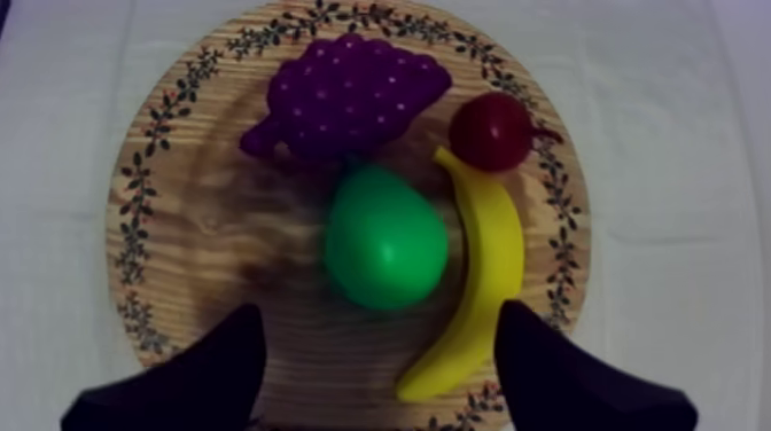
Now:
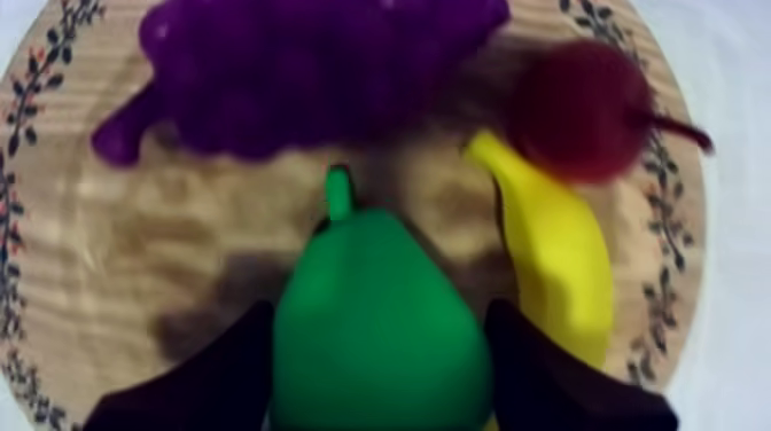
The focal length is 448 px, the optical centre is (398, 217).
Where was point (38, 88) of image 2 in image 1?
[171, 116]
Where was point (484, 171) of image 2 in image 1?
[442, 170]
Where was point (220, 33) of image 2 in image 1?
[316, 91]
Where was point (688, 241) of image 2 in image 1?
[577, 210]
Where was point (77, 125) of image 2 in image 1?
[199, 140]
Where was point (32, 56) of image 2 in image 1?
[166, 95]
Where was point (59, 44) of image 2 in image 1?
[186, 89]
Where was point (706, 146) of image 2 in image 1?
[559, 140]
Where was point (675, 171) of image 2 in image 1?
[561, 167]
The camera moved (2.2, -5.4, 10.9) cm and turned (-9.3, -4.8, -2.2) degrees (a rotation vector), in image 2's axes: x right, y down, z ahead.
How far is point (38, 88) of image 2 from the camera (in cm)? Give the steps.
Match in image 1: (171, 116)
Lens distortion: too large to triangulate
Depth ≈ 12.1 cm
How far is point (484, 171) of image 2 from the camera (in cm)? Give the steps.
Match in image 1: (442, 170)
Lens distortion: small
Corrected for the turn = (442, 170) rotated by (9.3, 4.8, 2.2) degrees = (486, 96)
Shift in y = 96 - 171 = -75 px
Pixels from centre = 96 - 217 = -121 px
Depth = (focal length * move down - pixels from centre * move ahead) / shift = (448 * (-5.4) - (-121) * 10.9) / (-75) = (-2419.2 - (-1318.9)) / (-75) = -1100.3 / (-75) = 14.7 cm
